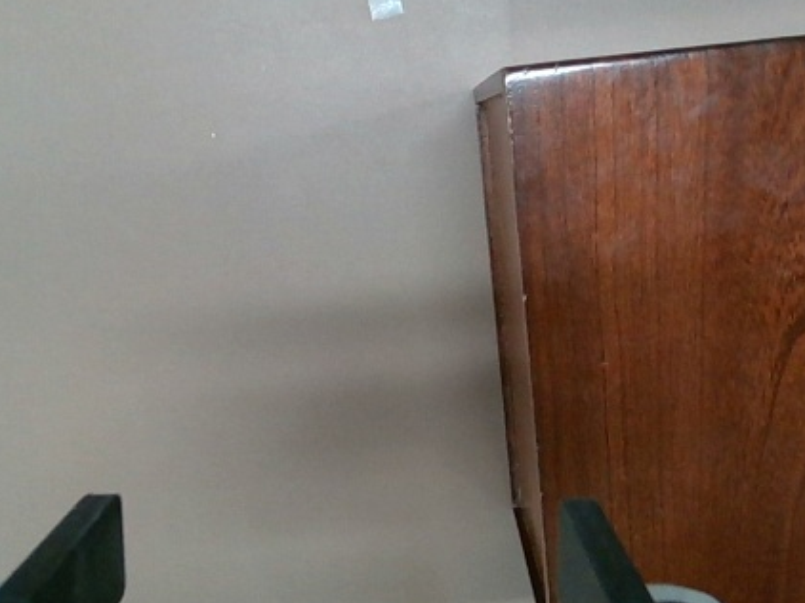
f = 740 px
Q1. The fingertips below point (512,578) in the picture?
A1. No.

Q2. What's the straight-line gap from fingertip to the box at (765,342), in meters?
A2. Something like 0.283 meters.

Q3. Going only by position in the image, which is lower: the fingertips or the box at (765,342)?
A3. The fingertips are lower in the image.

